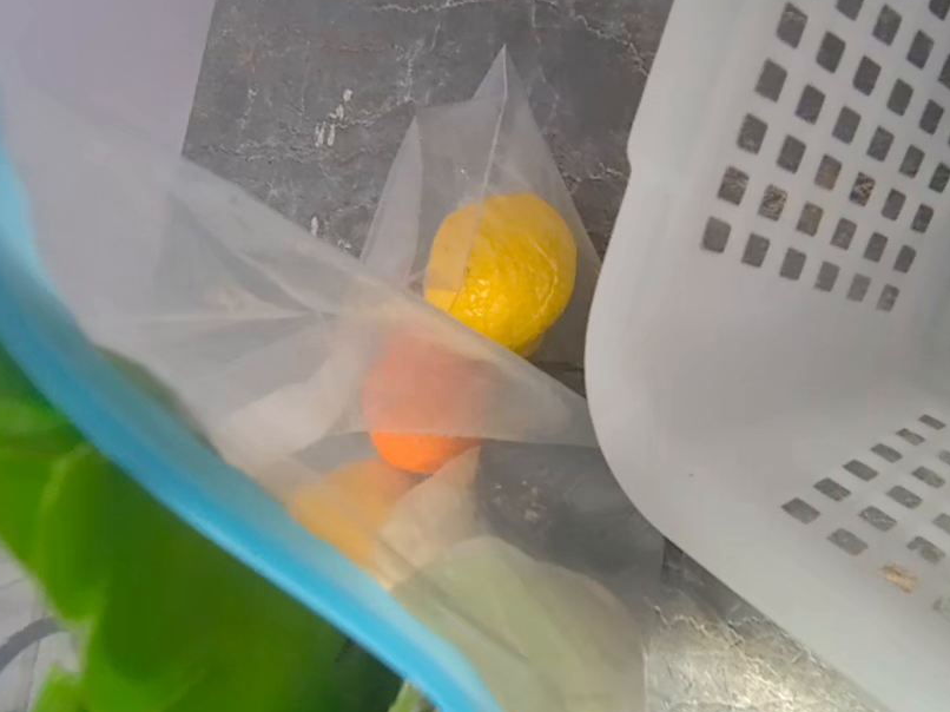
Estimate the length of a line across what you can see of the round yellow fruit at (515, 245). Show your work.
Physical span ≈ 5.8 cm
Opposite edges: (467, 326), (543, 200)
Apparent span = √((543 - 467)² + (326 - 200)²) = 147 px
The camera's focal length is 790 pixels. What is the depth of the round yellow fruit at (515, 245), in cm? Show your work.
Depth = focal length · physical span / apparent span = 790 · 5.8 / 147 = 31.2 cm
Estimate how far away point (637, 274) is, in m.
0.168
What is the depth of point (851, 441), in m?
0.186
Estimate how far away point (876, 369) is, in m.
0.213
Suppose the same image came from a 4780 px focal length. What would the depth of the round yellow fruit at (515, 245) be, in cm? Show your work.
Depth = focal length · physical span / apparent span = 4780 · 5.8 / 147 = 188.6 cm
